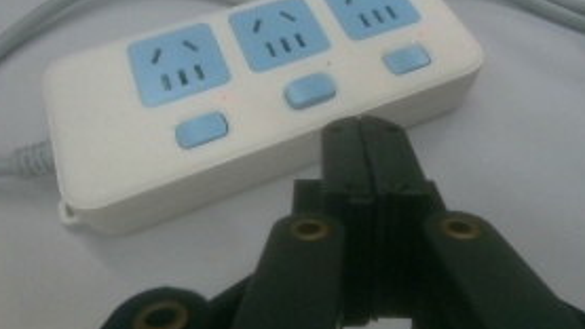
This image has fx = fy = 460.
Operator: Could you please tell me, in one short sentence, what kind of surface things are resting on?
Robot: They are resting on a plain, pale grey or white surface.
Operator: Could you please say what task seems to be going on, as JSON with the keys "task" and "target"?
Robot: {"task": "possibly pressing a switch with the closed gripper", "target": "power strip"}
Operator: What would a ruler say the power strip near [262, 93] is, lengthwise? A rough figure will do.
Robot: It's about 17 cm long.
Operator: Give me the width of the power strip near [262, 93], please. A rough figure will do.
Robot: About 7 cm, judging by the image.
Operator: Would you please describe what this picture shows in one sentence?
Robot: A dark robotic gripper with closed fingers is in front of a white power strip with blue sockets and blue switches, with grey cables around it.
